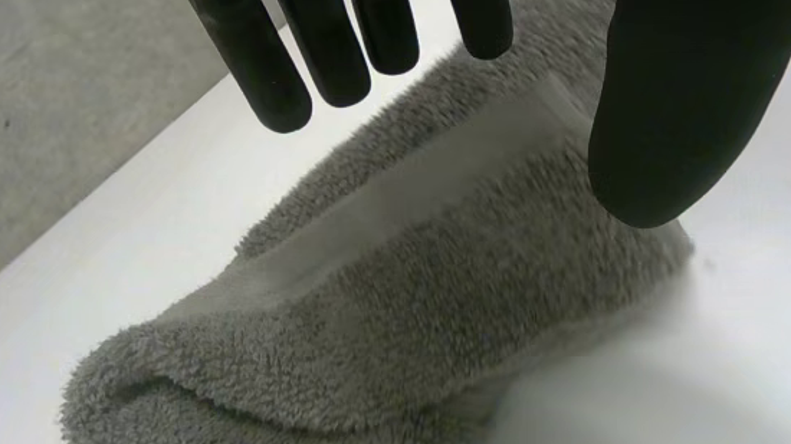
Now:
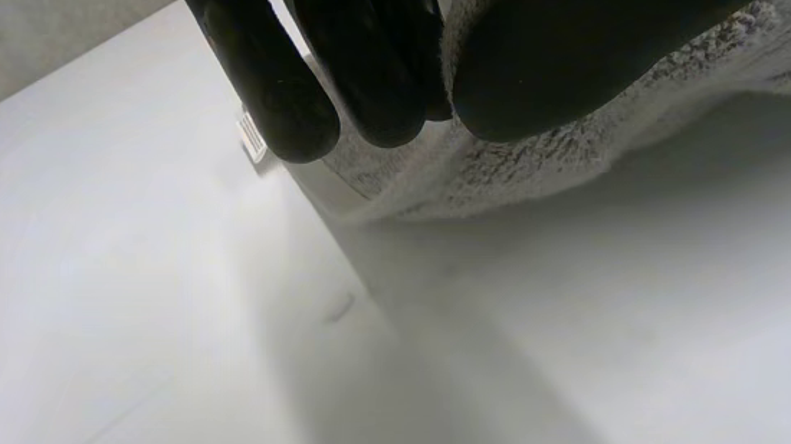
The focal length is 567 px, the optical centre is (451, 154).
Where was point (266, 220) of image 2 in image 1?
out of view
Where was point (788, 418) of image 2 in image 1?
out of view
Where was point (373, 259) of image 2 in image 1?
out of view
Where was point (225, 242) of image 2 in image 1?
out of view
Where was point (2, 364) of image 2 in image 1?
out of view
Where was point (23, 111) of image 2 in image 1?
out of view
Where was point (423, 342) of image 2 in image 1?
out of view
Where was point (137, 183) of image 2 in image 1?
out of view
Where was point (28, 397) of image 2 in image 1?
out of view
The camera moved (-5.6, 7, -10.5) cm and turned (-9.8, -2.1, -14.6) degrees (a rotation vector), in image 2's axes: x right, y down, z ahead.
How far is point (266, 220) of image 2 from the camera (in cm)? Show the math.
Same point in image 1: out of view, so can't triangulate
Estimated depth ≈ 33.1 cm
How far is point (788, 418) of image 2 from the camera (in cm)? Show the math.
Same point in image 1: out of view, so can't triangulate
Estimated depth ≈ 17.5 cm
